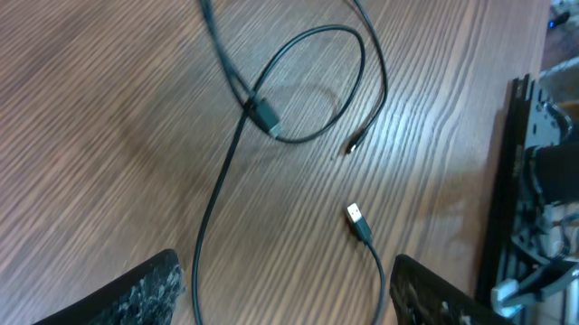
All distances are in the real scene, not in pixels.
Question: how far the point at x=555, y=224 from the point at x=420, y=256
Answer: 18.8 cm.

Question: So how far away from us is the point at x=555, y=224 in this picture?
Answer: 32.9 cm.

Question: Any idea how far the point at x=184, y=120 is from the point at x=251, y=237?
Answer: 9.3 cm.

Question: Give the depth of the point at x=453, y=295 relative to the camera.
Answer: 6.6 cm.

Question: what is distance between the point at x=57, y=32 and the point at x=453, y=295
Answer: 23.4 cm.

